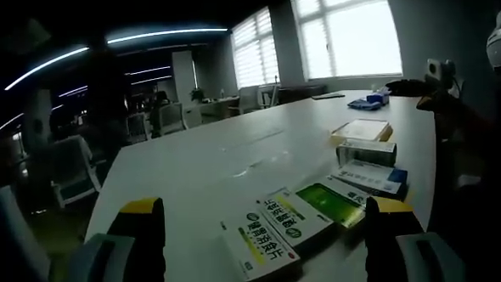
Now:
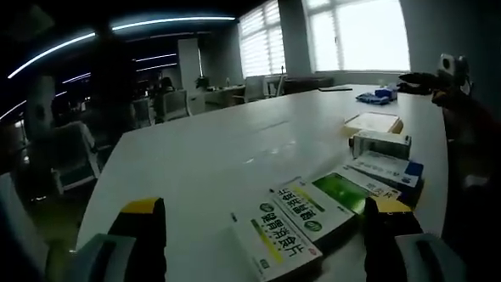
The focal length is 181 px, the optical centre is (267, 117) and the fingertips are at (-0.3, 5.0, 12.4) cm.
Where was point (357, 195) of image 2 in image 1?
[338, 204]
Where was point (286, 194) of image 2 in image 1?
[271, 204]
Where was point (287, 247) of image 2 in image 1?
[269, 252]
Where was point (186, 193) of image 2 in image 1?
[182, 203]
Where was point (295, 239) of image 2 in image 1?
[276, 245]
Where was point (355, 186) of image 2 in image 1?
[336, 195]
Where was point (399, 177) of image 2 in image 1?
[381, 185]
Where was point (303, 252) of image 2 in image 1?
[283, 256]
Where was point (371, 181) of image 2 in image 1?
[353, 189]
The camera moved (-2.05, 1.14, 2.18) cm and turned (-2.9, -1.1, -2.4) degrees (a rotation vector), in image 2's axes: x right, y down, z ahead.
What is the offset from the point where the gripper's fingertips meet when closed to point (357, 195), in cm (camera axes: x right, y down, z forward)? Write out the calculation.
Match in image 1: (338, 204)
Lens distortion: too large to triangulate
Depth by eye ~ 19.9 cm
Right of the camera ~ 11.8 cm
Down from the camera ~ 10.2 cm
From the fingertips = (right, down, depth) - fingertips = (11.8, 10.2, 19.9) - (-0.3, 5.0, 12.4) = (12.1, 5.2, 7.5) cm
Would the fingertips close on that exact spot? no
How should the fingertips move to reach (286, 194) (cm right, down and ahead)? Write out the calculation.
Match in image 1: (271, 204)
Lens distortion: too large to triangulate
Depth by eye ~ 22.9 cm
Right of the camera ~ 2.5 cm
Down from the camera ~ 10.4 cm
From the fingertips = (right, down, depth) - fingertips = (2.5, 10.4, 22.9) - (-0.3, 5.0, 12.4) = (2.8, 5.4, 10.5) cm
Would the fingertips close on that exact spot? no
